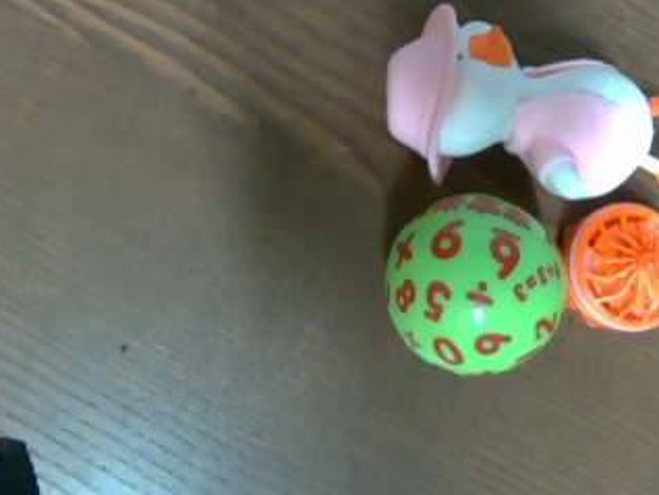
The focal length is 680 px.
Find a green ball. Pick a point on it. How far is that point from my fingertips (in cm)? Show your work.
Where the fingertips would meet: at (335, 476), depth: about 9.5 cm
Green ball: at (473, 276), depth: about 22.0 cm
Forward = object depth - fingertip depth = 22.0 - 9.5 = 12.5 cm
Right of the fingertips: about 4.4 cm
Down from the fingertips: about -2.1 cm
Total distance = sqrt(forward^2 + right^2 + down^2) = sqrt(12.5^2 + 4.4^2 + (-2.1)^2) = 13.4 cm
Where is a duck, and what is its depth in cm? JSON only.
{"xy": [566, 112], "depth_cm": 24.9}
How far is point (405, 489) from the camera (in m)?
0.274
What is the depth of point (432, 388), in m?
0.280
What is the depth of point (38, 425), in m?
0.258
